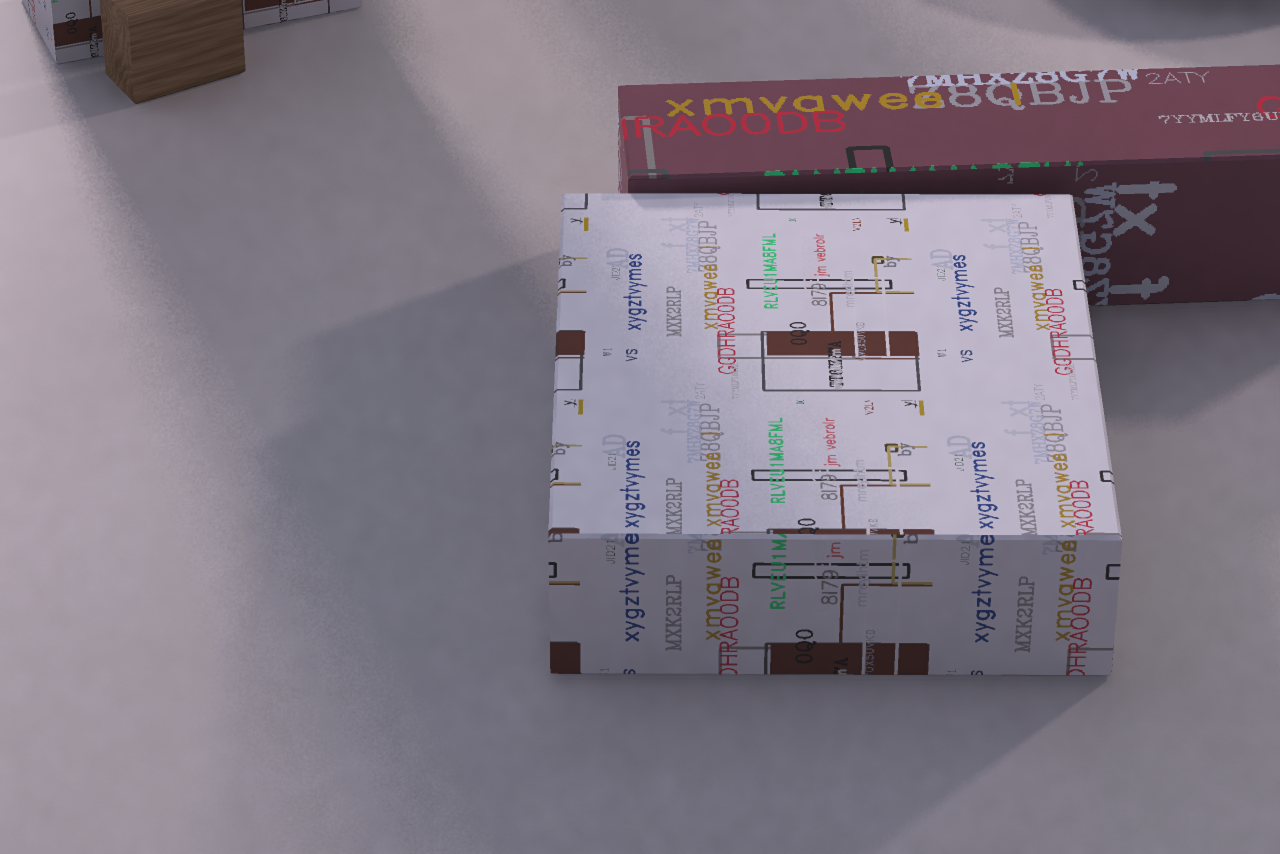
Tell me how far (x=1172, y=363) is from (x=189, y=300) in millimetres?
249

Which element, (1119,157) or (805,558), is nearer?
(805,558)

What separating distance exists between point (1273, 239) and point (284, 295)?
25.1 centimetres

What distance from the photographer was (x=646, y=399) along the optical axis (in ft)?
3.226

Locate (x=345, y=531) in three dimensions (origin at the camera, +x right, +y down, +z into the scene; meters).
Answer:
(-0.069, 0.025, 1.008)

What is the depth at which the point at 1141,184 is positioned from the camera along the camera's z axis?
1065 mm

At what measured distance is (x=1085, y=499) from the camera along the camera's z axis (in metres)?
0.951

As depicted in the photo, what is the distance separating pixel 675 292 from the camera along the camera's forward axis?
3.346ft

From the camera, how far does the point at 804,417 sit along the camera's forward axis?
977 millimetres

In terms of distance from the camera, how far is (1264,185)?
1068 mm

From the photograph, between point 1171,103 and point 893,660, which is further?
point 1171,103

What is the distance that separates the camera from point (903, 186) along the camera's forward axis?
3.482 ft

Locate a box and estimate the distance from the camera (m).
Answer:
(828, 438), 0.971 m

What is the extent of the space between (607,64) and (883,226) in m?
0.166

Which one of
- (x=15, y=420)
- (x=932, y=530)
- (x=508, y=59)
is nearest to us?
(x=932, y=530)

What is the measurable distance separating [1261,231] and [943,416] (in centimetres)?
13.9

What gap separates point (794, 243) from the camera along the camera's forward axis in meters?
1.038

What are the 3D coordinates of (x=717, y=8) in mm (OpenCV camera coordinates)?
(22, -119, 1211)
